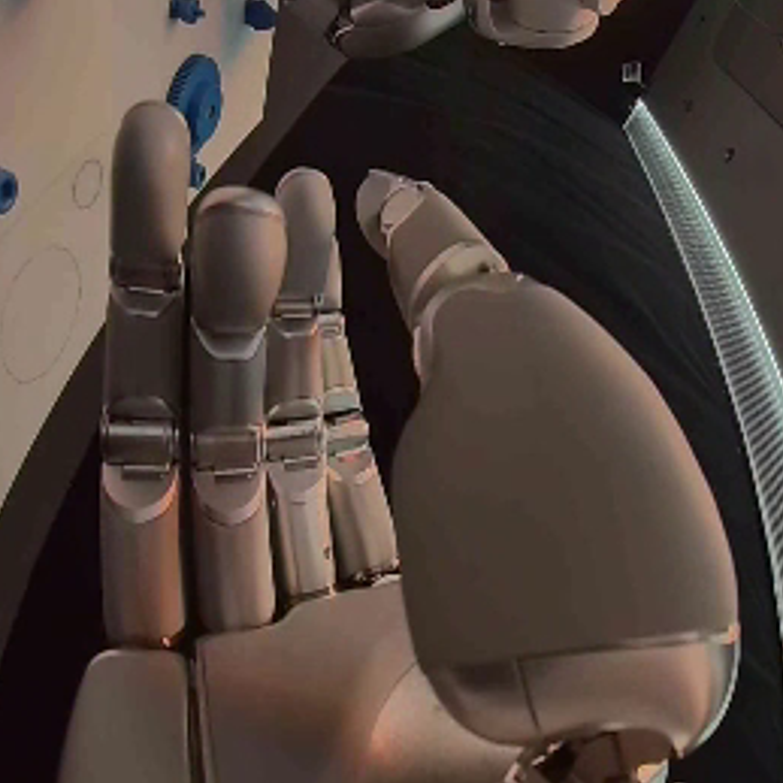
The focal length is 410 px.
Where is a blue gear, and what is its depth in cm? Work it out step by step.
Location: (194, 92)
Edges: (183, 63), (215, 128)
Size in the image = √((215 − 183)² + (128 − 63)²) = 72 px
Actual size ≈ 4.5 cm
Depth = focal length × actual size / size in the image = 410 × 4.5 / 72 = 25.6 cm
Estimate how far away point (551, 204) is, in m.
1.471
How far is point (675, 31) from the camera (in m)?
2.060
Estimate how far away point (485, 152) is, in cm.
149.3
